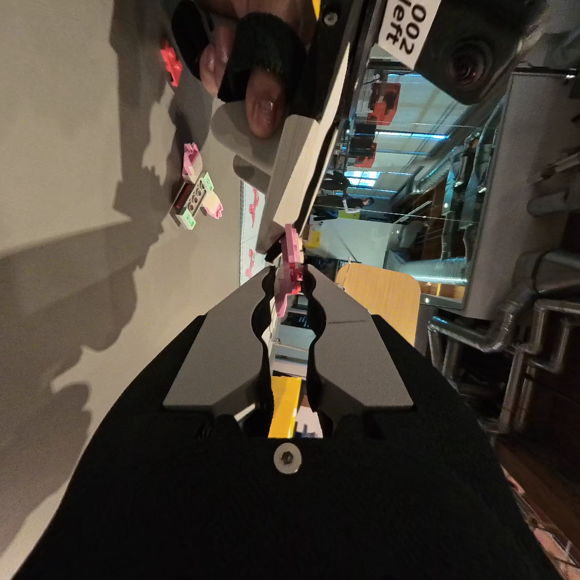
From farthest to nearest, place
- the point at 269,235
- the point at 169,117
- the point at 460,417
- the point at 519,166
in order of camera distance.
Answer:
the point at 519,166
the point at 169,117
the point at 269,235
the point at 460,417

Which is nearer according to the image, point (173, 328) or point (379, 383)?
point (379, 383)

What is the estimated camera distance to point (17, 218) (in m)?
0.095

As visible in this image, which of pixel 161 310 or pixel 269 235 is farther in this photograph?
pixel 161 310

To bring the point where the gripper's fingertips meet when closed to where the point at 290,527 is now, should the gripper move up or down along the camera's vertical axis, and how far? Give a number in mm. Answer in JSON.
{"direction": "down", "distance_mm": 54}

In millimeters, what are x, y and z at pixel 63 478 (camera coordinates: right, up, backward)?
(-123, -102, -132)

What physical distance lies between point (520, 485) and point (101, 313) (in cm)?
354.7

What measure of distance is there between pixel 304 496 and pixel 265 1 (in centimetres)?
18.0

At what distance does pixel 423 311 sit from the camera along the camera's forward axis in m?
3.940

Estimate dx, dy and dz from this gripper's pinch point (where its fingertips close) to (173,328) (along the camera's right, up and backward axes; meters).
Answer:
(-0.100, -0.047, -0.057)

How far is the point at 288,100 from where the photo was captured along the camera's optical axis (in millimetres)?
118

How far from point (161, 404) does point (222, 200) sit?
236 millimetres

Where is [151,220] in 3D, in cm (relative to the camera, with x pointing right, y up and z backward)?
(-9.3, 4.7, -16.4)

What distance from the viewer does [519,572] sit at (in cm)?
3.8

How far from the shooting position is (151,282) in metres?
0.174

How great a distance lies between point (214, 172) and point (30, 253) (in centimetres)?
16.9

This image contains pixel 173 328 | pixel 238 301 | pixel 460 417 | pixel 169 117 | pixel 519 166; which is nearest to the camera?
pixel 460 417

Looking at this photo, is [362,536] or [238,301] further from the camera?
[238,301]

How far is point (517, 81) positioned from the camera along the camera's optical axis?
2509mm

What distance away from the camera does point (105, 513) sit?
43 millimetres

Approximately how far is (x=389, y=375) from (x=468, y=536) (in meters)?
0.035

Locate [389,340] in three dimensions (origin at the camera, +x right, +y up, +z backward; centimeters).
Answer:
(3.4, -1.7, -8.3)

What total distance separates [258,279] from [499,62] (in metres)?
0.168

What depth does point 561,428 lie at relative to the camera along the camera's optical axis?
2.472 meters

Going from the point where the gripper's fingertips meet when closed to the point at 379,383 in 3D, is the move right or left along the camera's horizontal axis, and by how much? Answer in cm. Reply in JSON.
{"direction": "right", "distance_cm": 2.6}

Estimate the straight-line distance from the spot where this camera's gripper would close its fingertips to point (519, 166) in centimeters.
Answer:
362.6

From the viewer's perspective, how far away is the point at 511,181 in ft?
8.429
